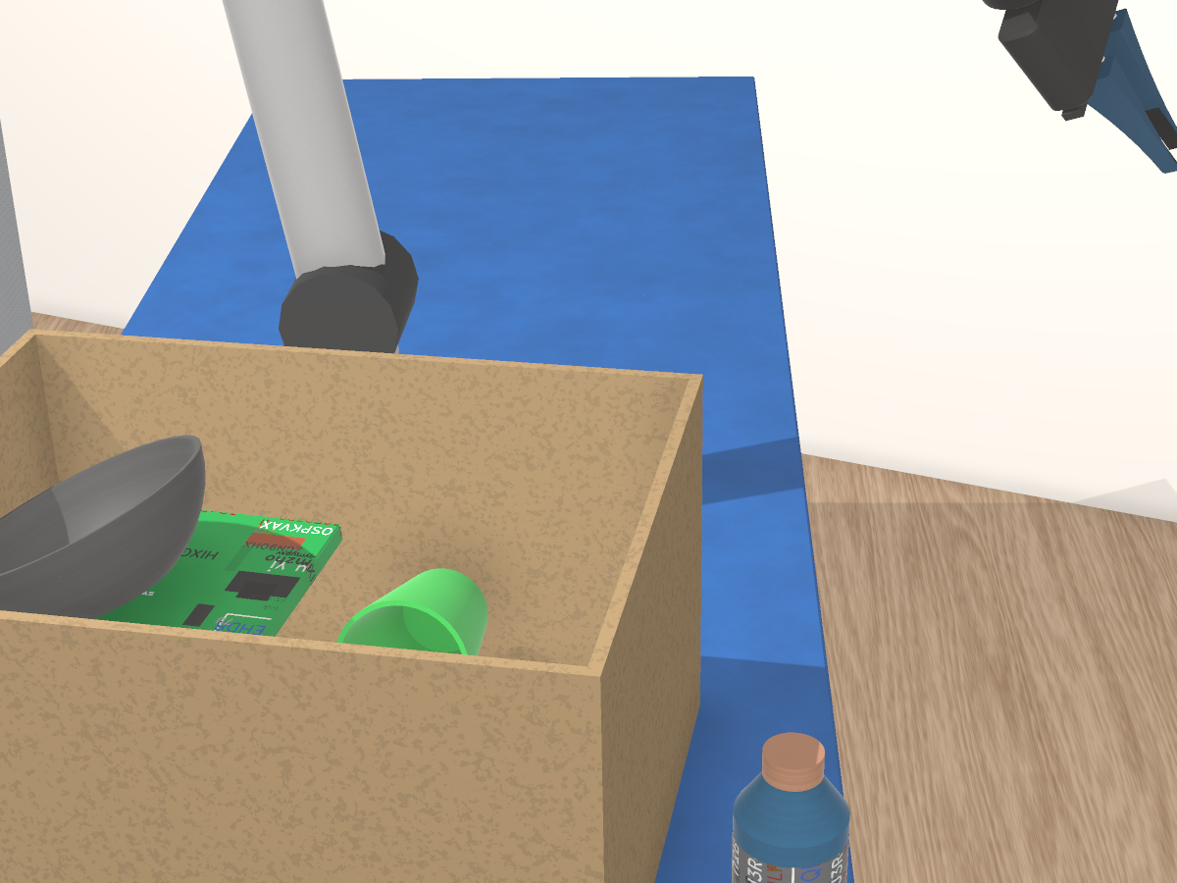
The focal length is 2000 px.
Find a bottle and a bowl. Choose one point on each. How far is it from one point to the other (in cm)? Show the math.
Bottle: pixel (791, 818), depth ≈ 95.6 cm
Bowl: pixel (112, 548), depth ≈ 99.6 cm
Offset across the image ≈ 35.8 cm
Depth offset = 99.6 - 95.6 = 4.0 cm
Distance = √(offset across the image² + depth offset²) = √(35.8² + 4.0²) = 36.0 cm
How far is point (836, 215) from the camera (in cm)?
328.6
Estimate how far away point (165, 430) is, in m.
1.182
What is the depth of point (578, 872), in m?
0.894
